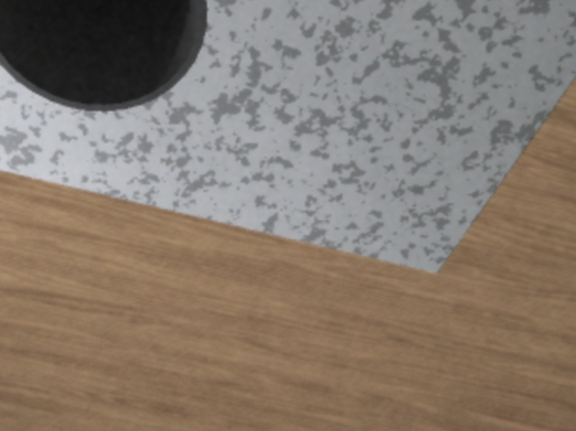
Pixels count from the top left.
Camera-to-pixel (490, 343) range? roughly 1.96 m
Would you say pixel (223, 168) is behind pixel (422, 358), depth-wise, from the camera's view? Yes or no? no
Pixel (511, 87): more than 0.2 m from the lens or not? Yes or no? yes
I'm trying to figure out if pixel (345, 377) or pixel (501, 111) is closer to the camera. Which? pixel (501, 111)
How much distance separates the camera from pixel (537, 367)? roughly 2.03 m
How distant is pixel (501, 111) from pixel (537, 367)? roughly 1.69 m
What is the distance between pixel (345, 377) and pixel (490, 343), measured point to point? roughly 0.34 m
